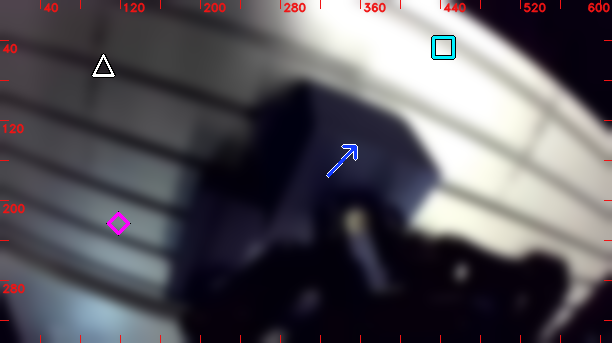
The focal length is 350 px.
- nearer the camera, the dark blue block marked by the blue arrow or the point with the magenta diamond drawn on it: The dark blue block marked by the blue arrow
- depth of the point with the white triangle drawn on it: 21.5 cm
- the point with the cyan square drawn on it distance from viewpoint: 21.2 cm
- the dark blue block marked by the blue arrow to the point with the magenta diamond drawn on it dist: 21.9 cm
